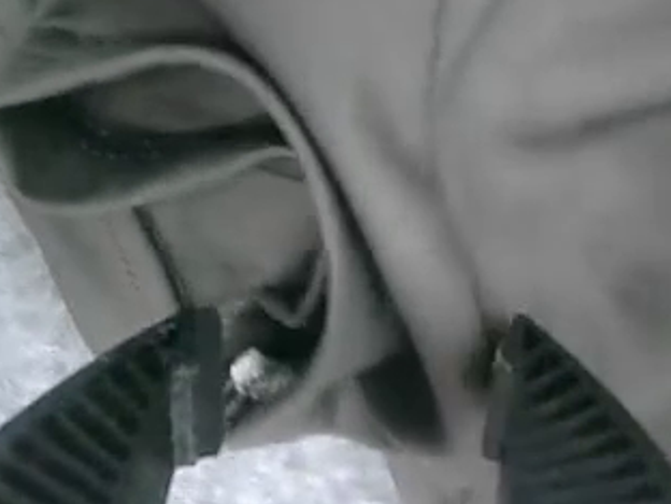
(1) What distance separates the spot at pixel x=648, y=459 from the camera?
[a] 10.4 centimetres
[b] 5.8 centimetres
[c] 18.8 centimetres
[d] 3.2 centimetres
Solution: a
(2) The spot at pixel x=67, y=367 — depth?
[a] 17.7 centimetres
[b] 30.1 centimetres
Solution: a
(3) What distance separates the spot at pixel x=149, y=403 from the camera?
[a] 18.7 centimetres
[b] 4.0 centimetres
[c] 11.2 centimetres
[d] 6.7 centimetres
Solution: c
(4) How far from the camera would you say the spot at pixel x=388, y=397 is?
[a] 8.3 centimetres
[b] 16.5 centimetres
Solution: b
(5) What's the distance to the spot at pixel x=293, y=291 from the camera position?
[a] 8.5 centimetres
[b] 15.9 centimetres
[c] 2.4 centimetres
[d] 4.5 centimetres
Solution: b
